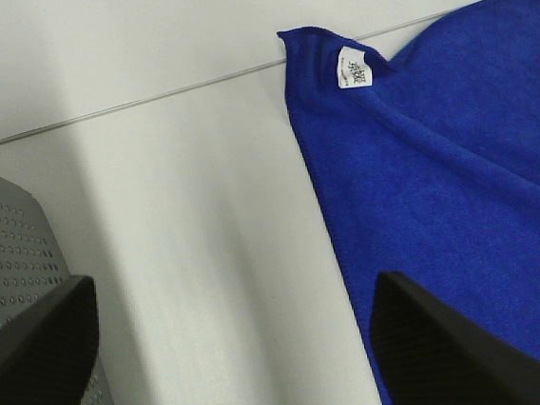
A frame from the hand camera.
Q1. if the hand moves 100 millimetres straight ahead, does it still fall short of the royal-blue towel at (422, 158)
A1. yes

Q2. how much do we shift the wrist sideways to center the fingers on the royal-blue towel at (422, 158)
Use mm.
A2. right: 160 millimetres

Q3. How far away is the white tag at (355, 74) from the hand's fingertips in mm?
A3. 325 millimetres

